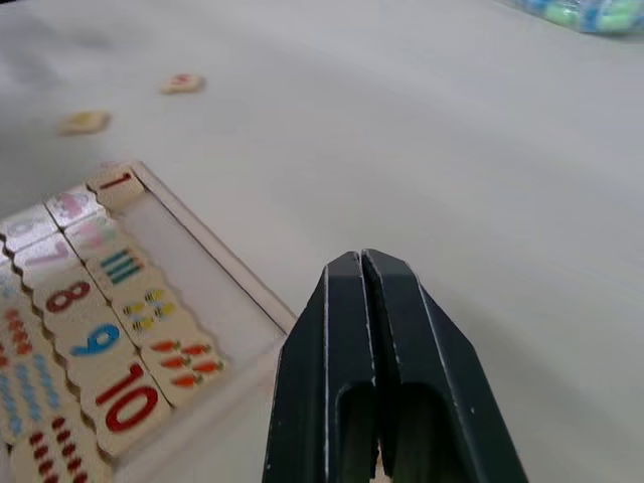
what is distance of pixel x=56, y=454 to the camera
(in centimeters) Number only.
15
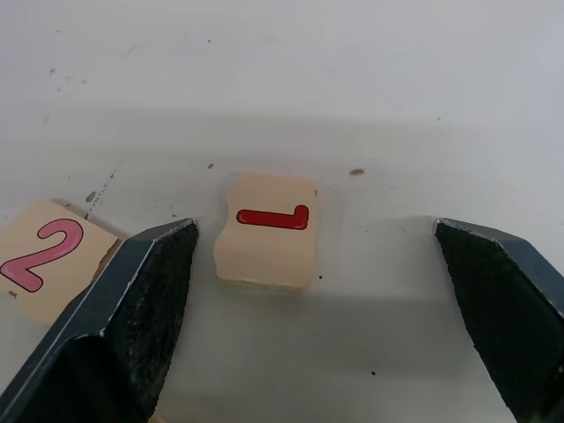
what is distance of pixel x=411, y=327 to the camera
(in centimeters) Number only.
9
